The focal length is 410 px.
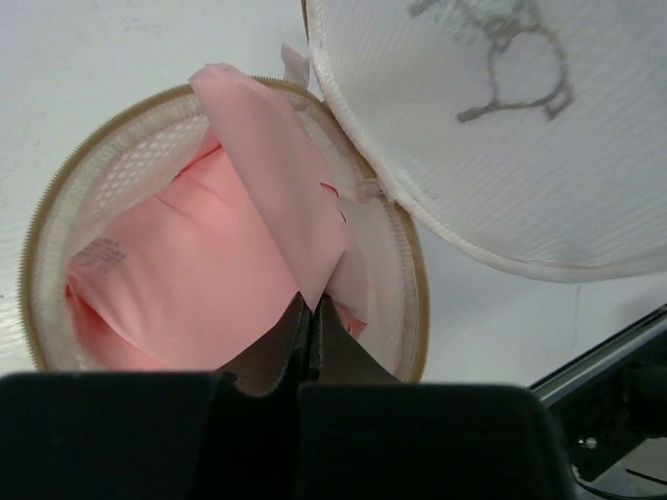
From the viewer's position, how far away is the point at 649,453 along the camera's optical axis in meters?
0.385

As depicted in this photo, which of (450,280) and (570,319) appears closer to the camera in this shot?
(450,280)

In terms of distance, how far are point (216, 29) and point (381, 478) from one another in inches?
14.80

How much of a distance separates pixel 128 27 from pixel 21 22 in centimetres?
6.8

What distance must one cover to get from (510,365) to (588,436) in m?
0.096

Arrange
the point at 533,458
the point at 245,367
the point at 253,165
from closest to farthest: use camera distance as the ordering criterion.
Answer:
the point at 533,458, the point at 245,367, the point at 253,165

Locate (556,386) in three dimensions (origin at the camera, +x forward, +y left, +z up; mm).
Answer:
(368, -204, -122)

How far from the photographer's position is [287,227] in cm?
13.2

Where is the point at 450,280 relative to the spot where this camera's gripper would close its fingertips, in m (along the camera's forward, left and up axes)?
(0.210, -0.110, -0.007)

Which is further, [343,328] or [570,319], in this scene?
[570,319]

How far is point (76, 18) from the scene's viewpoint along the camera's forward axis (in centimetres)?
29.8

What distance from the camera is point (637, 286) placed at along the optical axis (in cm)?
43.2

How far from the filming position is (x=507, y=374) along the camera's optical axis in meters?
0.361

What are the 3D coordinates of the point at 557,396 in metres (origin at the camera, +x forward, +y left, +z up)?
(0.363, -0.202, -0.129)

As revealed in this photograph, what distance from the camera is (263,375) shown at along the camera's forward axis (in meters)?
0.076

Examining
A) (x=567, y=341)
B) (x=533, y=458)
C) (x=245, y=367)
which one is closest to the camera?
(x=533, y=458)

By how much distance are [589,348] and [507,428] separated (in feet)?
1.457

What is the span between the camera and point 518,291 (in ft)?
1.247

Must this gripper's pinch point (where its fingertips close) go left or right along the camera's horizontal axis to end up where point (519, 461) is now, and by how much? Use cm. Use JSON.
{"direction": "right", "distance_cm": 2.0}

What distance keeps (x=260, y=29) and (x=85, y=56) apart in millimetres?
137

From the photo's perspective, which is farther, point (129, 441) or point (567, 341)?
point (567, 341)

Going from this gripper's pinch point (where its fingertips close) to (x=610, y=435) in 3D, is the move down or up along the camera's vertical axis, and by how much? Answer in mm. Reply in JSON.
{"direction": "down", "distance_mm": 151}

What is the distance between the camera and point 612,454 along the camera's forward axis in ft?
1.204

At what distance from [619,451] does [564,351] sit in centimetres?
9.9

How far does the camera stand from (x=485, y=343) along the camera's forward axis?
0.359 meters

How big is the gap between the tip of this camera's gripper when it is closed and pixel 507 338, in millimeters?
280

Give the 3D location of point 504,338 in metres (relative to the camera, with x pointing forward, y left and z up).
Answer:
(0.367, -0.156, -0.077)
